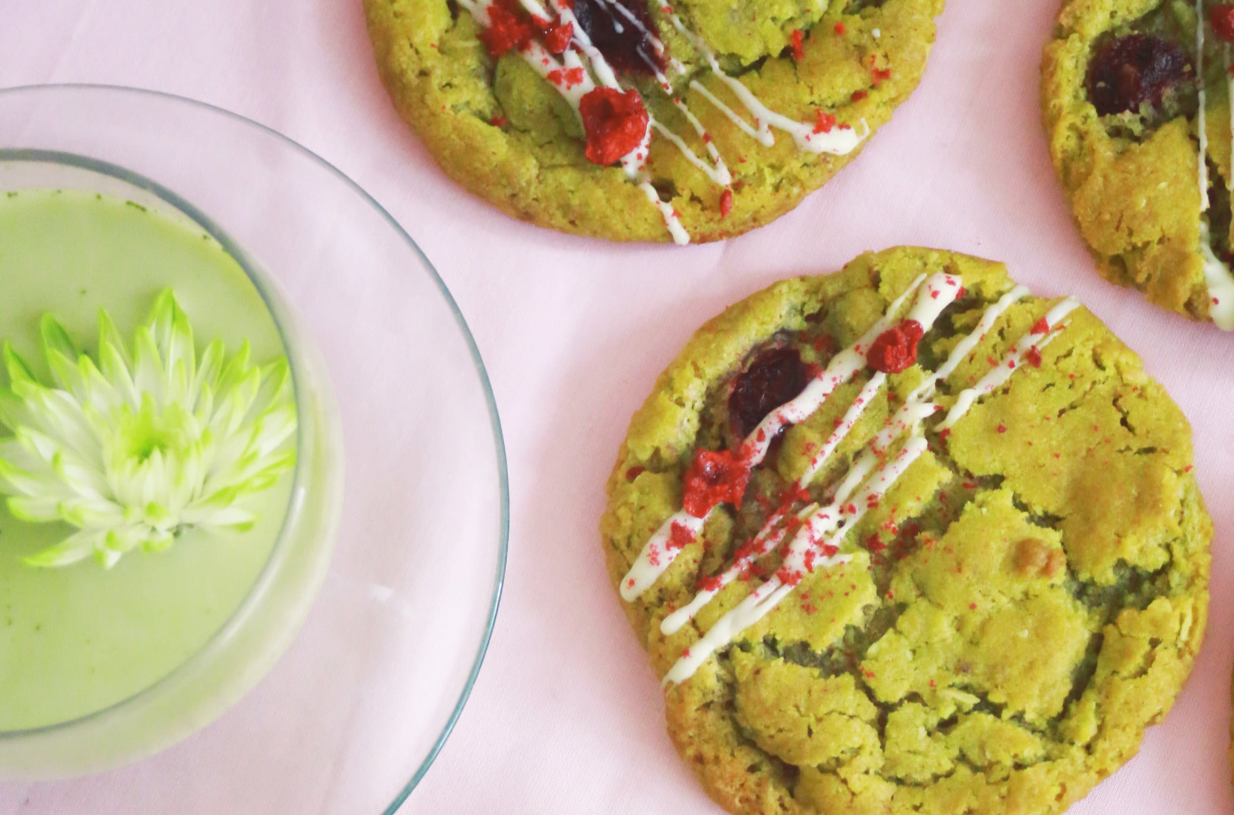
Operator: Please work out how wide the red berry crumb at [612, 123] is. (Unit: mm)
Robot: 10 mm
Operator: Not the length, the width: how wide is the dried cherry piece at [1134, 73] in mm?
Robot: 12 mm
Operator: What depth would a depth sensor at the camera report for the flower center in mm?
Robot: 194 mm
